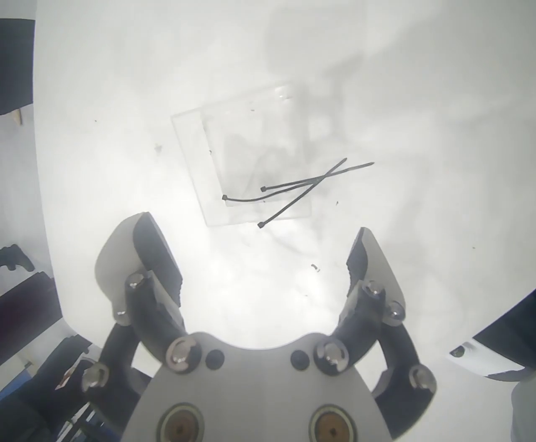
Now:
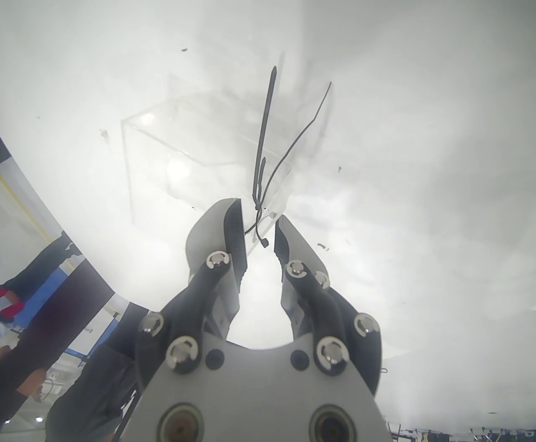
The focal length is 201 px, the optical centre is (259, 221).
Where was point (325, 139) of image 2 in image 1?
[330, 181]
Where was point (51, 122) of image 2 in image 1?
[107, 127]
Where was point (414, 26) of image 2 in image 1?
[388, 127]
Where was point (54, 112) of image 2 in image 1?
[116, 121]
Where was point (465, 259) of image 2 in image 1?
[420, 283]
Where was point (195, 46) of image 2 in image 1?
[260, 110]
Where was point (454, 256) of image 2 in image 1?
[412, 280]
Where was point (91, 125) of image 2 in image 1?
[149, 139]
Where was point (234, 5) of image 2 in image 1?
[293, 95]
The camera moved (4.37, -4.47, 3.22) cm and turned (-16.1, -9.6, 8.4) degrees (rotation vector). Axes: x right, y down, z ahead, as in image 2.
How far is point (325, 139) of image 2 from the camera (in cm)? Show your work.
Match in image 1: (330, 181)
Lens distortion: small
Corrected for the turn = (330, 181) rotated by (16.1, 9.6, -8.4) degrees = (369, 95)
Disparity in x = 369 - 325 = 44 px
Pixels from centre = 369 - 259 = 110 px
Depth = (focal length * move right - pixels from centre * move ahead) / disparity = (201 * 4.37 - 110 * 3.22) / 44 = (878.37 - 354.2) / 44 = 524.17 / 44 = 11.9 cm
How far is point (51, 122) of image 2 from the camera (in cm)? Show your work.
Match in image 1: (107, 127)
Lens distortion: too large to triangulate
Depth by eye ≈ 16.6 cm
